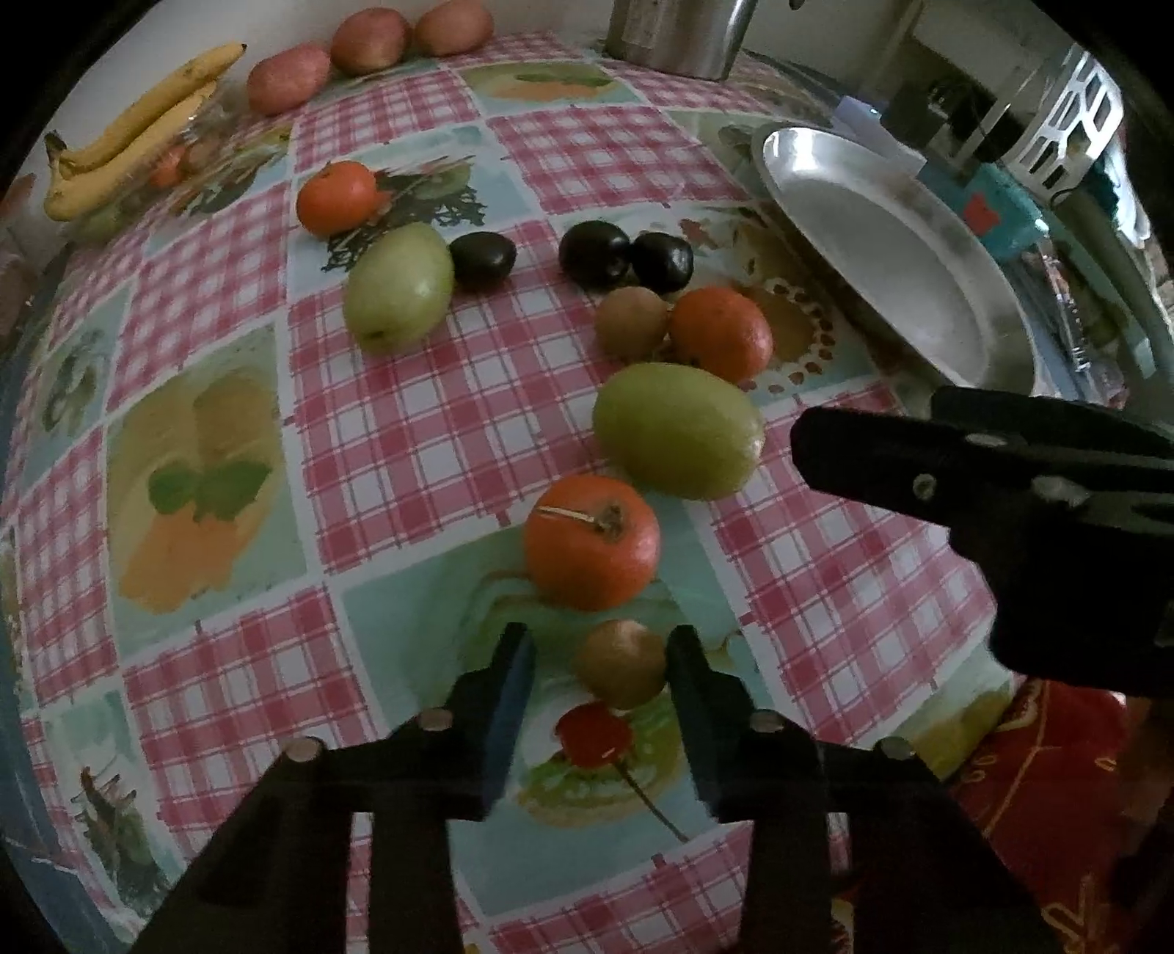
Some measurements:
**Looking from the camera, where would a wedge on the green pear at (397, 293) stop it from drifting sideways into the tangerine at (593, 534), left or right?**
right

**Suppose a robot labels objects in order along a horizontal pass, and the tangerine at (593, 534) gets a later label than the green pear. Did it start at the left or right?**
left

**Zoomed in at the top of this image and scrolling down, which of the tangerine at (593, 534) or the green pear comes into view first?**
the green pear

